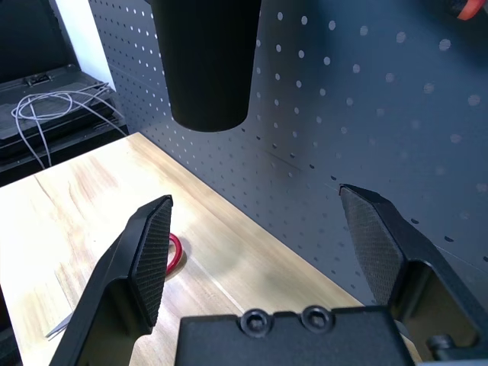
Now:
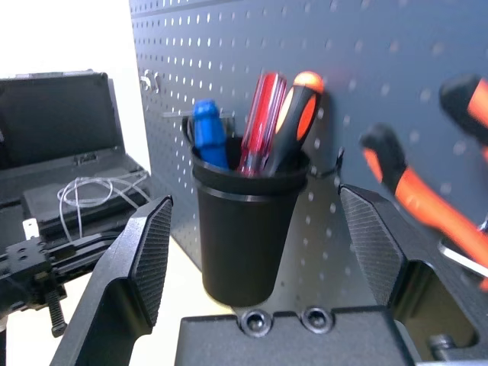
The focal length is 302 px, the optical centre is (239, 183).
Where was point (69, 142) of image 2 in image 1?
[13, 61]
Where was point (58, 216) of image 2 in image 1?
[17, 133]
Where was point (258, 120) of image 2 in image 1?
out of view
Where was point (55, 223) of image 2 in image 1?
[16, 141]
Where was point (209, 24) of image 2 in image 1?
out of view
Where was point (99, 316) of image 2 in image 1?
on the gripper
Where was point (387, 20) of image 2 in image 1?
out of view
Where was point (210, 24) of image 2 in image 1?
out of view
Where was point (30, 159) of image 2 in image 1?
out of view
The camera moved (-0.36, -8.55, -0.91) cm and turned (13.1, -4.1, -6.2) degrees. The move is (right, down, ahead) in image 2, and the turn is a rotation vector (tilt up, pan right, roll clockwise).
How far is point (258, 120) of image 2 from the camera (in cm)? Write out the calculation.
Same point in image 1: out of view, so can't triangulate
Estimated depth ~ 22.7 cm
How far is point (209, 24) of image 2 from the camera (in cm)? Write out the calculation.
Same point in image 1: out of view, so can't triangulate
Estimated depth ~ 32.5 cm
